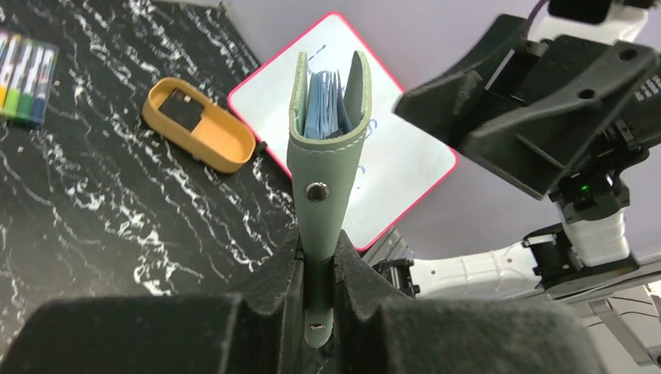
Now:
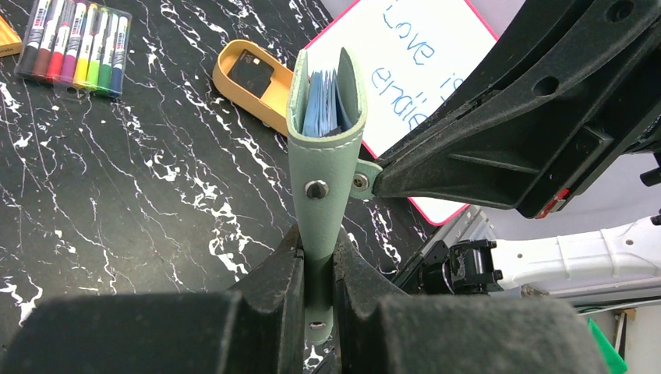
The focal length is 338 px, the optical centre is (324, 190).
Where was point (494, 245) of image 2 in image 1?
[412, 263]
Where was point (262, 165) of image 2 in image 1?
[191, 195]
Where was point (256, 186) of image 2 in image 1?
[184, 215]
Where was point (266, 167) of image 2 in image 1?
[195, 197]
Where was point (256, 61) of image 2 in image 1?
[187, 98]
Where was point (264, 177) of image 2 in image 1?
[193, 206]
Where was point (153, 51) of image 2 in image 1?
[80, 84]
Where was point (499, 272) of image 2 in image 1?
[417, 286]
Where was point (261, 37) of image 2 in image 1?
[193, 77]
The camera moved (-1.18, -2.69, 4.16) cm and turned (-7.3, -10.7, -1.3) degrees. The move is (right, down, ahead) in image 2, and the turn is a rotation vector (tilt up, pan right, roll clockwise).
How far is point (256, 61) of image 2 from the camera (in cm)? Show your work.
Match in image 1: (187, 98)
Lens distortion: small
Without the rotation = (187, 98) rotated by (7.3, 10.7, 1.3) degrees = (254, 54)
Parallax in y = 54 - 61 = -7 px, too small to triangulate
Depth by eye ~ 55.6 cm
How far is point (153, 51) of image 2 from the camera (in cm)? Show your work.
Match in image 1: (80, 84)
Lens distortion: small
Without the rotation = (80, 84) rotated by (7.3, 10.7, 1.3) degrees = (159, 44)
Parallax in y = 44 - 51 = -7 px, too small to triangulate
Depth by eye ~ 49.2 cm
